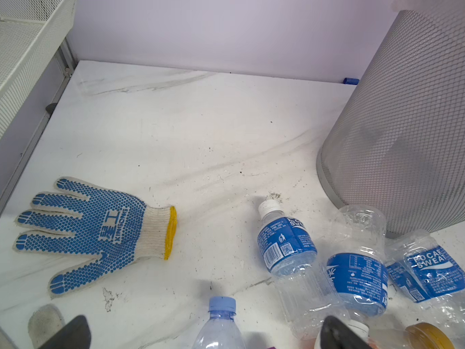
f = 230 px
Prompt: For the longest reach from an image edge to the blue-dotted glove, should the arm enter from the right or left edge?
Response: Right.

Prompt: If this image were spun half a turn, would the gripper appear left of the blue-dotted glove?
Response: Yes.

